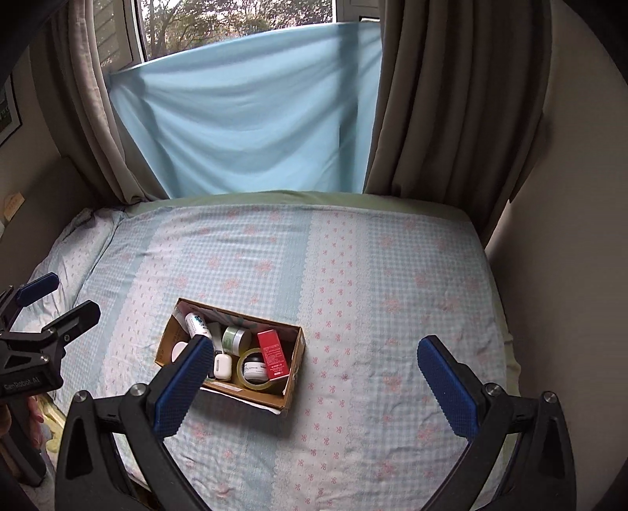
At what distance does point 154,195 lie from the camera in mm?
1089

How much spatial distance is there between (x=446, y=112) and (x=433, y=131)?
0.288 ft

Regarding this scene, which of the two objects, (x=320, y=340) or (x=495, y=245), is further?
(x=495, y=245)

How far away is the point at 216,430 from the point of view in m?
0.43

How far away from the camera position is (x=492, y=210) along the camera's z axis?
28.65 inches

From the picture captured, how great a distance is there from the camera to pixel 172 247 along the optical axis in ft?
2.48

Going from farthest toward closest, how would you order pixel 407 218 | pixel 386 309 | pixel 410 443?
1. pixel 407 218
2. pixel 386 309
3. pixel 410 443

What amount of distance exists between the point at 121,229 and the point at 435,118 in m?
1.33

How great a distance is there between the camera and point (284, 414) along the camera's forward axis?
1.501 feet

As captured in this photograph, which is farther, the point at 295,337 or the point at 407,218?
the point at 407,218

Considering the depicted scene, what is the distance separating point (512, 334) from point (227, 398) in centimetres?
94.4

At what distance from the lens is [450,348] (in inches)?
19.81

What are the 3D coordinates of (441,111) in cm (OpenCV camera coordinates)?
(40.1, -49.6, 56.0)

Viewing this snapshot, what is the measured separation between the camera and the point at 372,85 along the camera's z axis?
682 mm

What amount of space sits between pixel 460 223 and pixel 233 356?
84.1 centimetres

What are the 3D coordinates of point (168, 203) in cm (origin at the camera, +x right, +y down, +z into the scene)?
(-65.8, -29.3, 91.4)

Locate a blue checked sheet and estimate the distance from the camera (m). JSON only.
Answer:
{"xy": [373, 283], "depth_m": 0.631}

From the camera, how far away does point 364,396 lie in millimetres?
471
